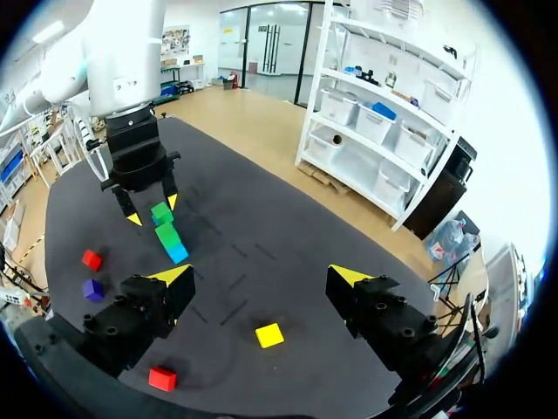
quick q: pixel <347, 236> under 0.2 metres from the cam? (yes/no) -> No.
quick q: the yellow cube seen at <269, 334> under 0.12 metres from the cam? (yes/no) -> No.
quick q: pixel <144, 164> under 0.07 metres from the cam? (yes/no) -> No.
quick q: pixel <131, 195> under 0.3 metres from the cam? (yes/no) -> No.
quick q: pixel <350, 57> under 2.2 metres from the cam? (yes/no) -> Yes.
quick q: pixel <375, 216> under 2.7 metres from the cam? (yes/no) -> Yes.
